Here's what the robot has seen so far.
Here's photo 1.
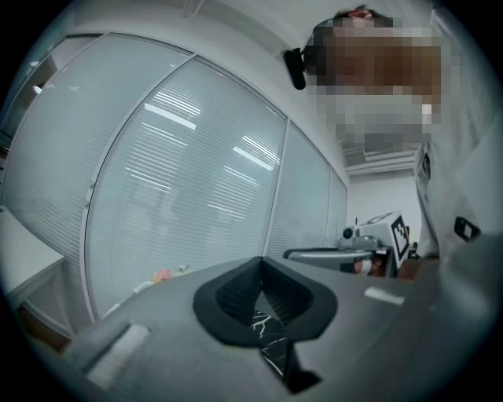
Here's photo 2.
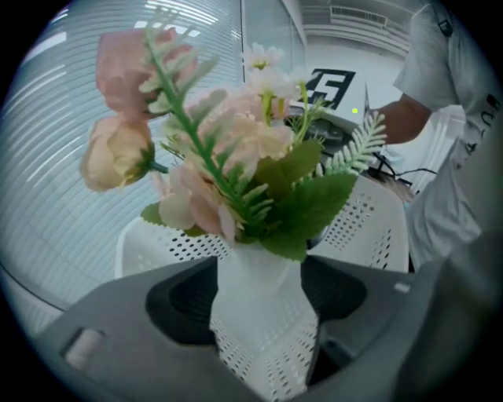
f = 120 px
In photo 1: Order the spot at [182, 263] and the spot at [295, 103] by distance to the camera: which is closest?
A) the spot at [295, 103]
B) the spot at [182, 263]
B) the spot at [182, 263]
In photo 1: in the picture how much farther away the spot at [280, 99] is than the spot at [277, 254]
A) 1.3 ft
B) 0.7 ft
B) 0.7 ft
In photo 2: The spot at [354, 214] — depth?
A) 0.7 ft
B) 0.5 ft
A) 0.7 ft
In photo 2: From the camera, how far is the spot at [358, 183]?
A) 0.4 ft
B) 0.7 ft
B) 0.7 ft
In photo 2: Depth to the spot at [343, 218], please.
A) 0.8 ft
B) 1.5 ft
A) 0.8 ft
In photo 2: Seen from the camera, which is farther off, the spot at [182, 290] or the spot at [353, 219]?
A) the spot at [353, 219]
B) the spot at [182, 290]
A) the spot at [353, 219]
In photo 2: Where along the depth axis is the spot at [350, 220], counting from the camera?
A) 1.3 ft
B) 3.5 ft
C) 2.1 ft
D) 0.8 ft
D) 0.8 ft
